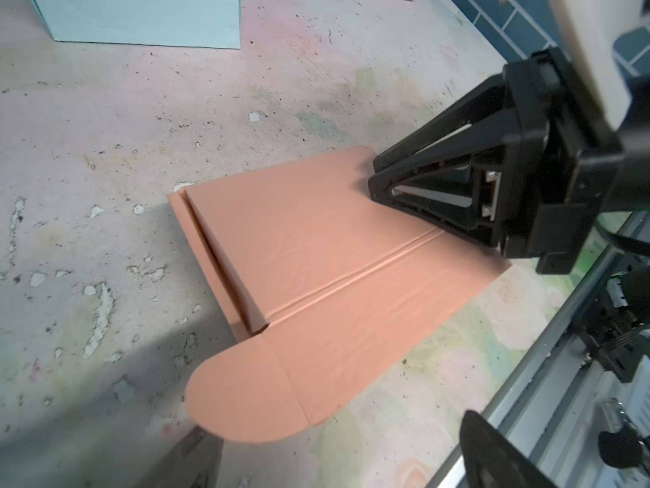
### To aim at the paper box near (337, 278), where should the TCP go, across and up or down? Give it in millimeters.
right 1 millimeter; up 22 millimeters

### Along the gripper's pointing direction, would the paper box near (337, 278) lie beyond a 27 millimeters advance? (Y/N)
Y

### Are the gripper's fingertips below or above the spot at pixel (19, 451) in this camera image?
above

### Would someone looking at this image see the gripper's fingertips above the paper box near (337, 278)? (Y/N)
N

